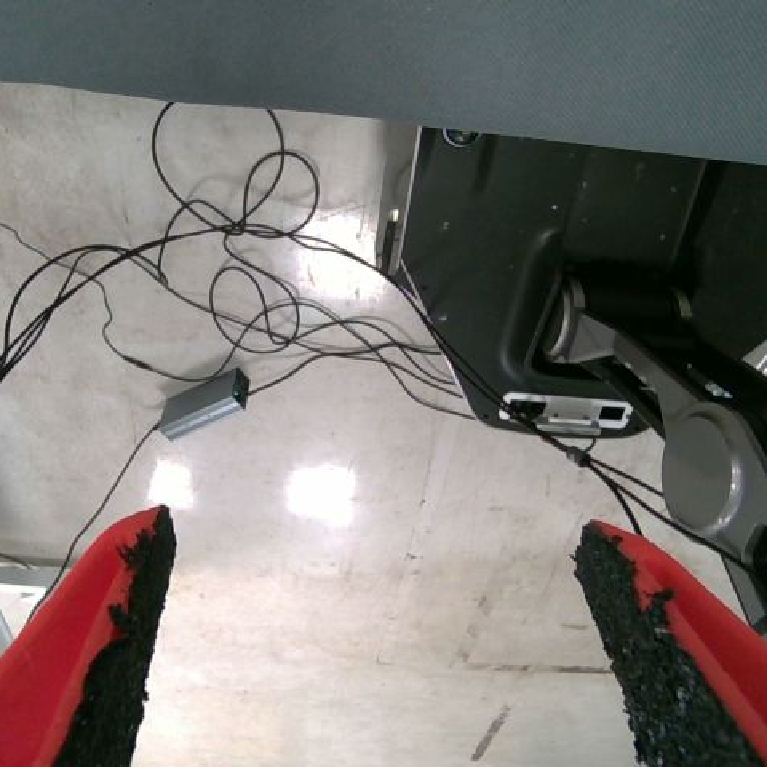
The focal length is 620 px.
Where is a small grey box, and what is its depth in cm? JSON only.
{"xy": [218, 398], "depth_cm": 133.5}
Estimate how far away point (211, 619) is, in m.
2.12
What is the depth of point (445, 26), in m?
0.17
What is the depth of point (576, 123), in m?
0.19
